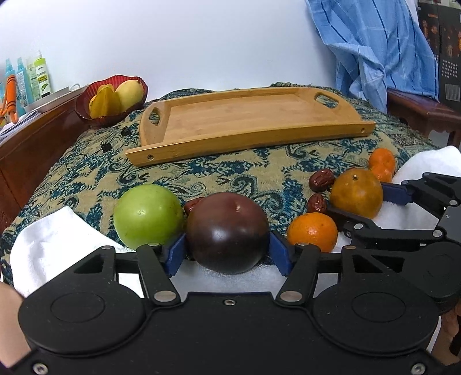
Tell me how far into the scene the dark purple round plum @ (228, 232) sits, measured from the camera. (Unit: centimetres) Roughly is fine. Roughly 13 centimetres from the viewpoint.
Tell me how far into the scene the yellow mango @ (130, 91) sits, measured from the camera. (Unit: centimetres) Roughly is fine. Roughly 47 centimetres from the viewpoint.
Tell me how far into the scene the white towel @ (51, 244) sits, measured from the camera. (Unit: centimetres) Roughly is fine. Roughly 16 centimetres from the viewpoint.
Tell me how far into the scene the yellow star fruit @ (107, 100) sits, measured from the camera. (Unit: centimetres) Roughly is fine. Roughly 43 centimetres from the viewpoint.
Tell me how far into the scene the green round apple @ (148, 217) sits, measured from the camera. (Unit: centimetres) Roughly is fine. Roughly 14 centimetres from the viewpoint.
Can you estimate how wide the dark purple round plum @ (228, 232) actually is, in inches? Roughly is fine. Maybe 2 inches.
